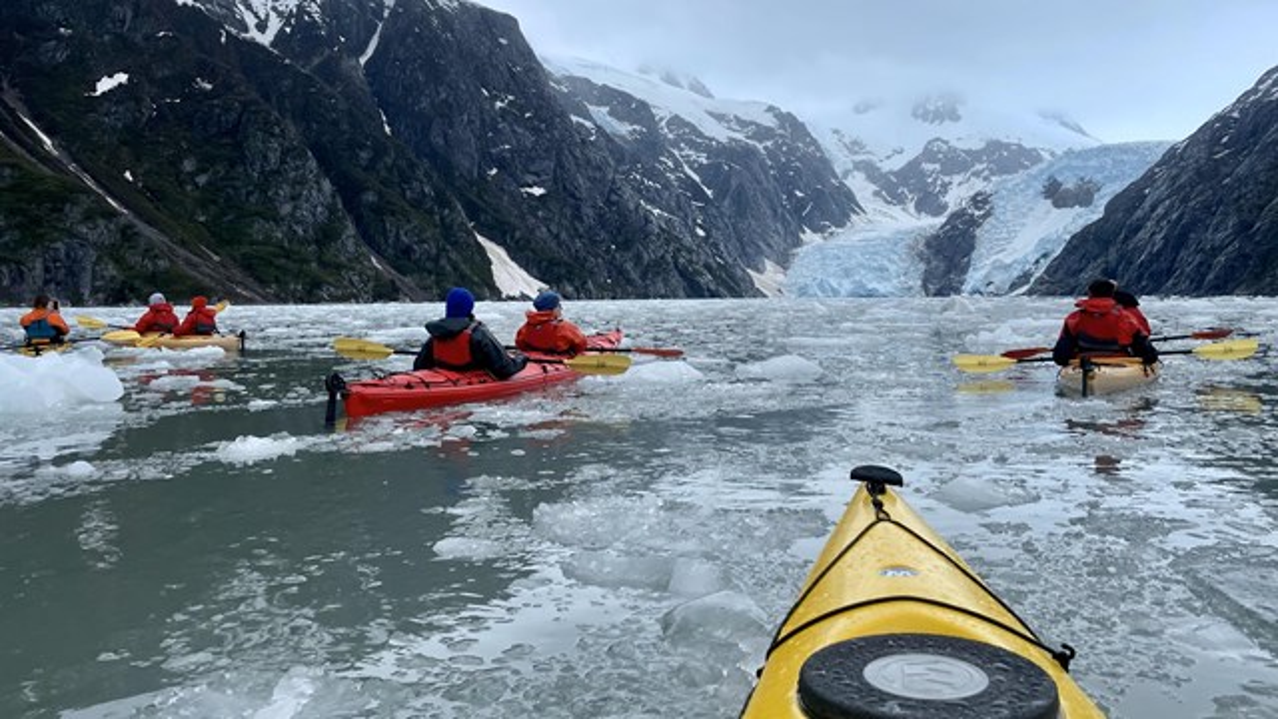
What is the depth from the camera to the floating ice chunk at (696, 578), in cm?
520.7
